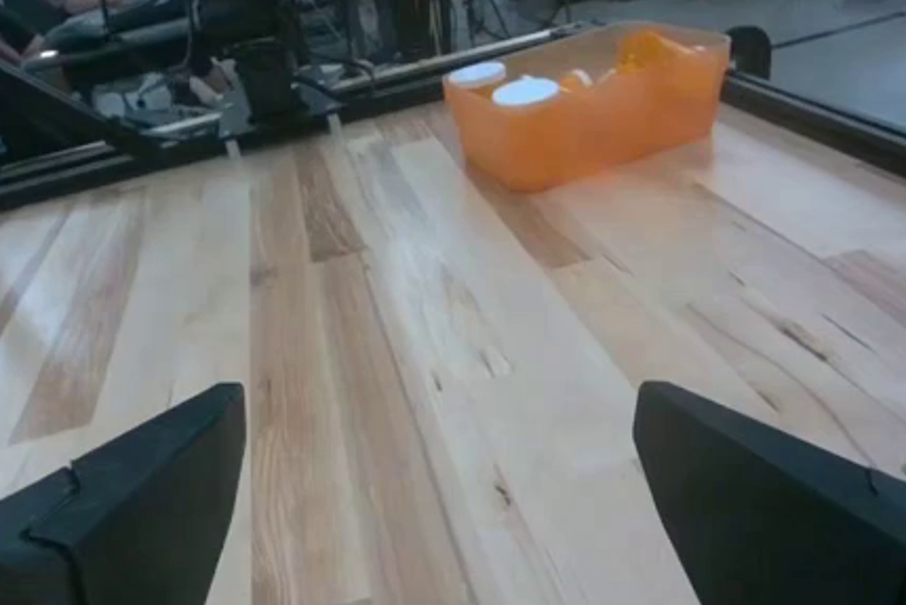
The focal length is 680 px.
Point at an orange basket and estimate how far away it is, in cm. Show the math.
Location: (635, 72)
Opposite edges: (462, 141), (727, 61)
Span in pixels = √((727 - 462)² + (141 - 61)²) = 277 px
Real span ≈ 19.8 cm
Depth = focal length × real span / span in pixels = 680 × 19.8 / 277 = 48.6 cm
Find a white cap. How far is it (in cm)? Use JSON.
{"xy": [481, 74], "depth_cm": 53.1}
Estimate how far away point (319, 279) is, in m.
0.45
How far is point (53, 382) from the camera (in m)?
0.41
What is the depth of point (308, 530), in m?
0.27
